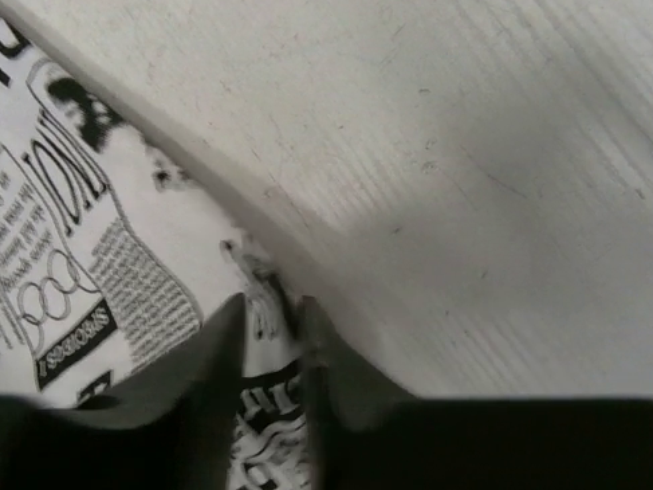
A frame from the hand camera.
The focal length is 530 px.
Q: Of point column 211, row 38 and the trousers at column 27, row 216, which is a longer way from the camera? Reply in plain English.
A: The trousers at column 27, row 216, it's more distant.
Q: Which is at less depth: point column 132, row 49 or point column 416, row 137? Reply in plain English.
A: Point column 416, row 137 is in front.
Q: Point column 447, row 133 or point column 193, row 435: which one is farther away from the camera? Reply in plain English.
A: That's point column 447, row 133.
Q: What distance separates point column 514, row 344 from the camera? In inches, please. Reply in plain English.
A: It's 6.6 inches away.
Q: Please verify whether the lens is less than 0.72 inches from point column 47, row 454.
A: No
